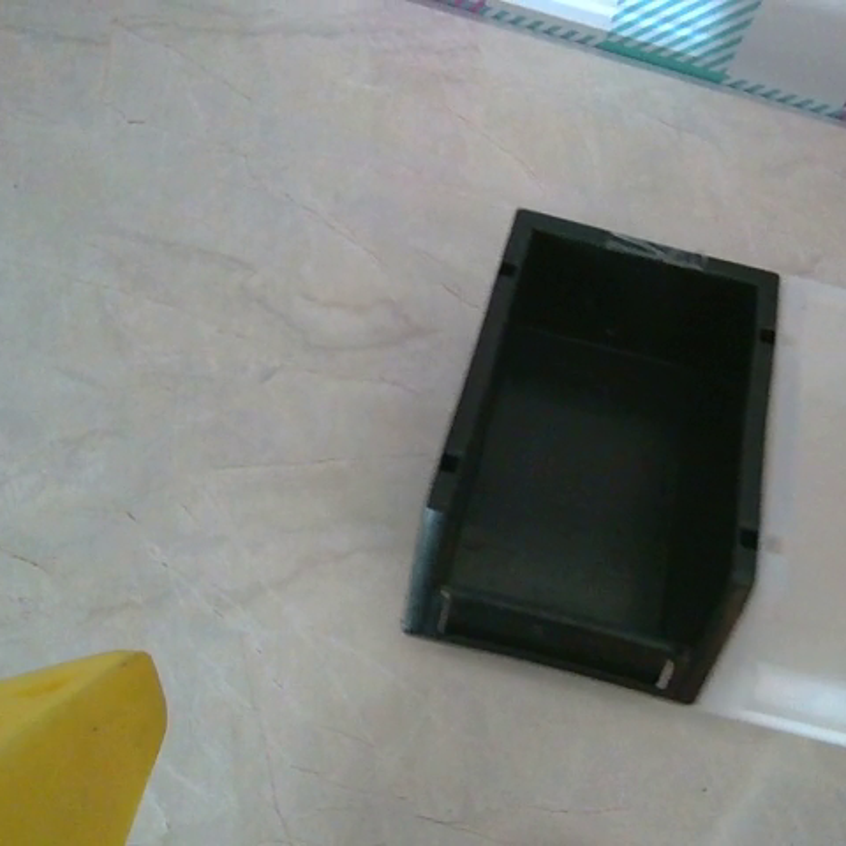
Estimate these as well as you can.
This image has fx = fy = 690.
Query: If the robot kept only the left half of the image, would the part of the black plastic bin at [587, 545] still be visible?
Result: no
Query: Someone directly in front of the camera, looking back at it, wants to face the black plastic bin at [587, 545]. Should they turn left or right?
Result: left
